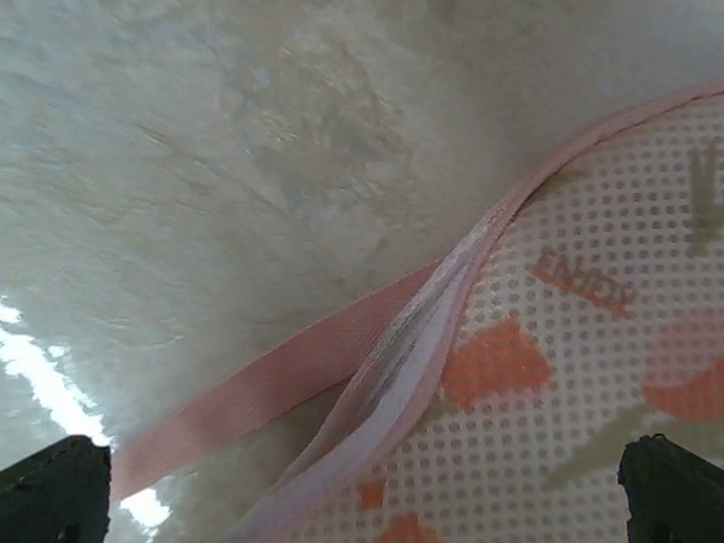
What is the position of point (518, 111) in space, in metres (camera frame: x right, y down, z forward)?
(0.048, -0.049, 0.170)

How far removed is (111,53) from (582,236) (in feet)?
0.447

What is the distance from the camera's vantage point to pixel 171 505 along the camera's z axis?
0.153 meters

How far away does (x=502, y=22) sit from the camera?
17.0 cm

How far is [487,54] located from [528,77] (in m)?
0.015

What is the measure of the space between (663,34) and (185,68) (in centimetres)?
14.9

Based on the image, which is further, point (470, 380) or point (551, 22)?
point (551, 22)

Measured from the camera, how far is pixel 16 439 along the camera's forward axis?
0.489 feet

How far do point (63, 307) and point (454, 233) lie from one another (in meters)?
0.112

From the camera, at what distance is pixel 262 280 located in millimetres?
158

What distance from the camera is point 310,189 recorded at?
0.161 meters

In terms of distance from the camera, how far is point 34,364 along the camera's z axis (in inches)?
5.91

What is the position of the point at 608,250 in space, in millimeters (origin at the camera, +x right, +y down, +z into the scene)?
(60, -5, 135)

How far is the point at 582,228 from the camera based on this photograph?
0.136m

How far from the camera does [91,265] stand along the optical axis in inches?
6.02

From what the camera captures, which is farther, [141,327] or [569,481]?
[141,327]

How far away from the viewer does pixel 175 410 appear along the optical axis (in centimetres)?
15.4

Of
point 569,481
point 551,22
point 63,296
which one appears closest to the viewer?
point 569,481

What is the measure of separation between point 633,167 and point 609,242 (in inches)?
0.83

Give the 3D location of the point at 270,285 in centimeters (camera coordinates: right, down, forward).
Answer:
(-2.6, 0.4, 15.9)

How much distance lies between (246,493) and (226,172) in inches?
3.58

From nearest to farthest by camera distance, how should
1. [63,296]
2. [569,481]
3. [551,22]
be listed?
[569,481] → [63,296] → [551,22]

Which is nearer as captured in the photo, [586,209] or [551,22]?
[586,209]
